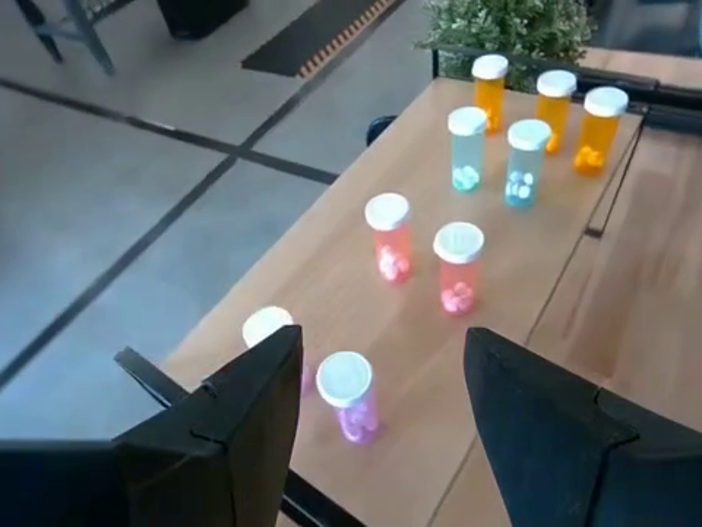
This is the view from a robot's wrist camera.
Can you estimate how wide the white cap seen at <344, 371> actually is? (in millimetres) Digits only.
27

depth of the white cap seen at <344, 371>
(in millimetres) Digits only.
225

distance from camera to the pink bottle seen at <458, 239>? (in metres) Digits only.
0.268

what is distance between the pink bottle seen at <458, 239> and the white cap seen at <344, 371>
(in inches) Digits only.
4.0

